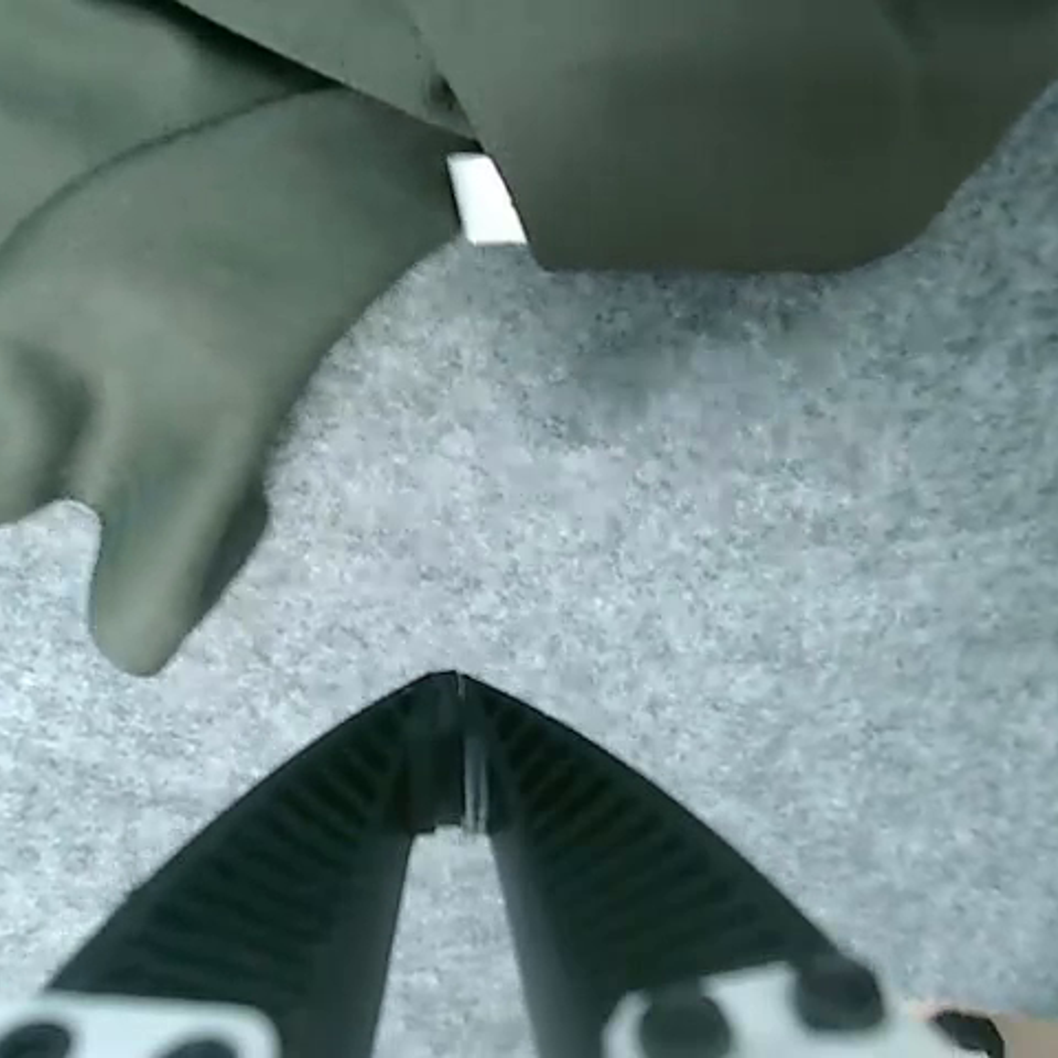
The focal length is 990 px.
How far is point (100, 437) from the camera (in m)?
0.16
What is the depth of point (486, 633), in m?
0.19
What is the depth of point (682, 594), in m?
0.19
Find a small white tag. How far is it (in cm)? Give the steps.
Pixel: (481, 199)
Opposite edges: (464, 153), (498, 246)
Apparent size = sqrt((498 - 464)^2 + (246 - 153)^2) = 99 px
Physical size: about 1.4 cm
Depth = focal length * physical size / apparent size = 990 * 1.4 / 99 = 14.0 cm
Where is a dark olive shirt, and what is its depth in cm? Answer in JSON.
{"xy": [104, 331], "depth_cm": 13.1}
